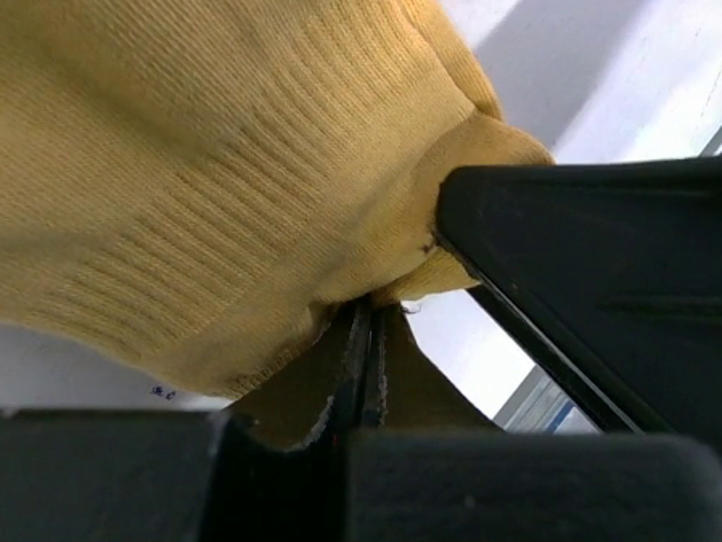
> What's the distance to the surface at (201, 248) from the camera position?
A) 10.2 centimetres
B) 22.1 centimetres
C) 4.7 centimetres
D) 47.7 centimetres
A)
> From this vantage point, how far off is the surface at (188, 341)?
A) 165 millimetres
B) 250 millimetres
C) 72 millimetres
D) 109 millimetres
D)
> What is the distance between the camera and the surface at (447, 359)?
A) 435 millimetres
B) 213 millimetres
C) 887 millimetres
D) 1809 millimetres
B)
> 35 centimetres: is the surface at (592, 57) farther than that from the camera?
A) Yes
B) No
B)
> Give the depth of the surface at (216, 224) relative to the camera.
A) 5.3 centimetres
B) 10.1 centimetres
B)
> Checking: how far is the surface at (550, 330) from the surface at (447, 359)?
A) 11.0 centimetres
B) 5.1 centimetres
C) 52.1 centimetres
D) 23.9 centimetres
A)
